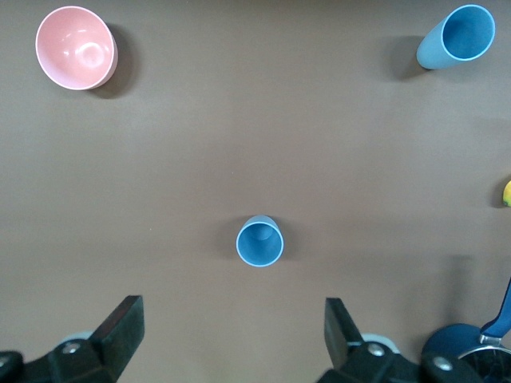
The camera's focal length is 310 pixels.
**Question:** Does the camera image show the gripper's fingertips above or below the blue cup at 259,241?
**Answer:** below

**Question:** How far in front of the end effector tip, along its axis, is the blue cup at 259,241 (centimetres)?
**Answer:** 43.2

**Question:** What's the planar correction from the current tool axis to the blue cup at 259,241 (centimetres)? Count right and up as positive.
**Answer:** (+1.9, -8.5)

